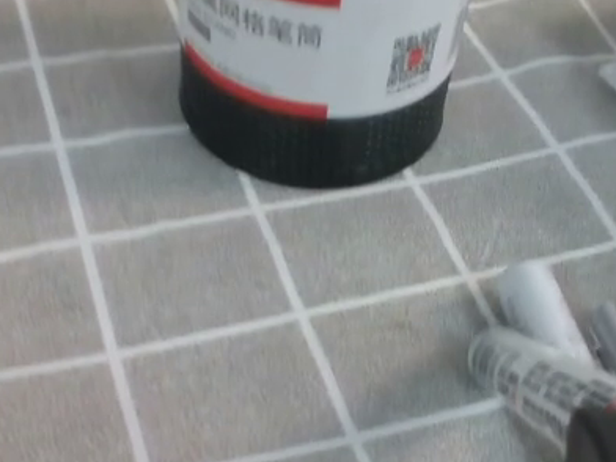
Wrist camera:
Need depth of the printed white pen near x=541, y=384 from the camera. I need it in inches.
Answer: approx. 8.6in
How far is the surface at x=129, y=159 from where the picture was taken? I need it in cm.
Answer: approx. 28.3cm
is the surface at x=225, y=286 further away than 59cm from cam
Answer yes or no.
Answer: no
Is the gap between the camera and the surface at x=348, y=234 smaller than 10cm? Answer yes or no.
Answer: no
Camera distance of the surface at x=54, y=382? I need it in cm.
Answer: approx. 22.7cm
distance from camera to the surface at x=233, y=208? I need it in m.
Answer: approx. 0.272m
